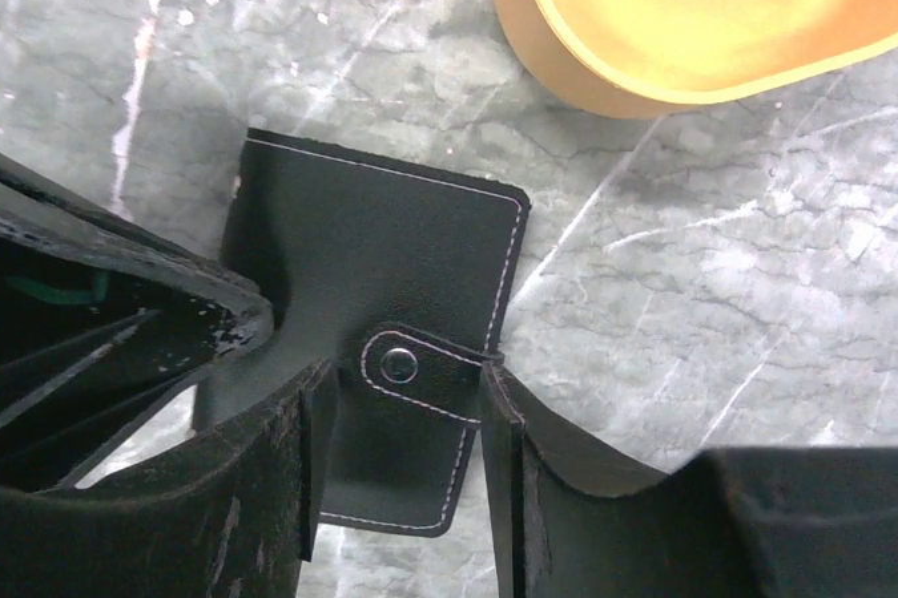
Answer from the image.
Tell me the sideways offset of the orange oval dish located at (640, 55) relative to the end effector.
For the orange oval dish located at (640, 55): 2.5 inches right.

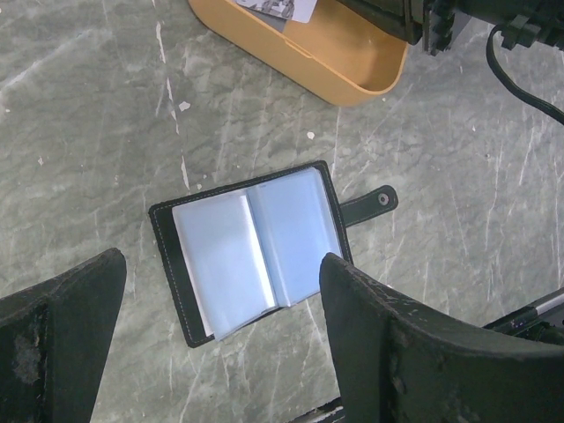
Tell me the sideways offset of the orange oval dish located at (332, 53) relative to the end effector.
For the orange oval dish located at (332, 53): 3.5 inches right.

